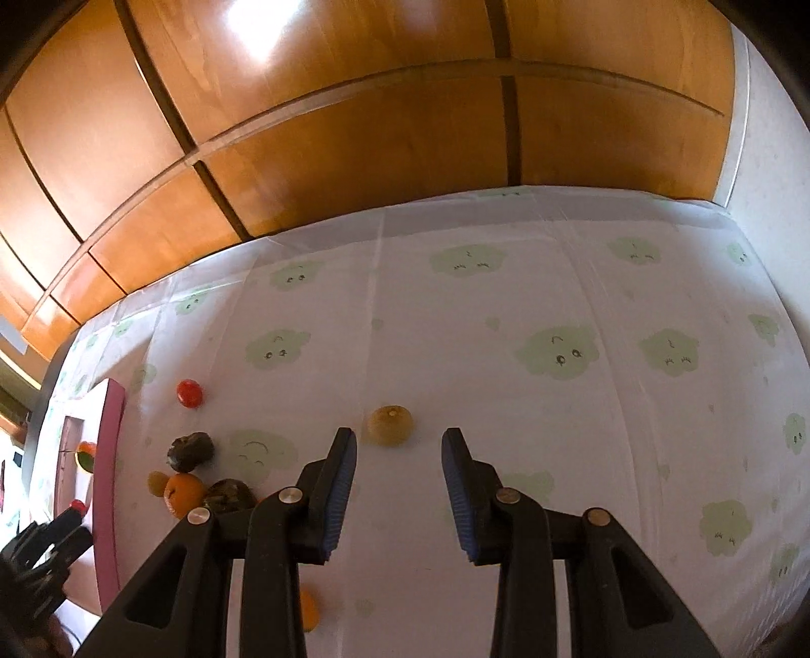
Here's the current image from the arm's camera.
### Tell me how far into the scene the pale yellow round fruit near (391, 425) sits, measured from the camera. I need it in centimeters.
18

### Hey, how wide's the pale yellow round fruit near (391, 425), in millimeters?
30

